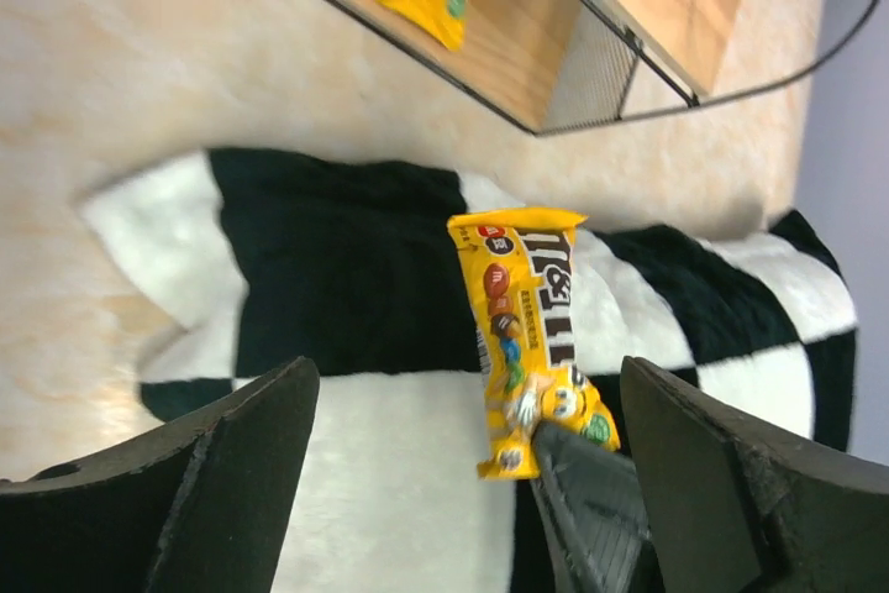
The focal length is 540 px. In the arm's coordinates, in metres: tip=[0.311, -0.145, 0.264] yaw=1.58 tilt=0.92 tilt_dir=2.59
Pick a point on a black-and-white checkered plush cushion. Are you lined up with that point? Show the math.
Black-and-white checkered plush cushion: at (287, 247)
Going straight down, the gripper lands at: (301, 305)
Offset right in the picture ≈ -0.001 m
Offset up in the picture ≈ 0.029 m
Picture right, in the arm's axes = (cos(yaw), sin(yaw)) = (cos(1.58), sin(1.58)) = (-0.009, 1.000)
Picture up, in the arm's axes = (-sin(yaw), cos(yaw)) = (-1.000, -0.009)
Move = offset right × picture right + offset up × picture up = -0.001 × (-0.009, 1.000) + 0.029 × (-1.000, -0.009) = (-0.029, -0.001) m
Target = tip + move = (0.311, -0.145) + (-0.029, -0.001) = (0.282, -0.146) m
Length of the move = √((-0.029)² + (-0.001)²) = 0.029 m
Lined up (within 0.02 m)? 0.029 ≥ 0.02, so no
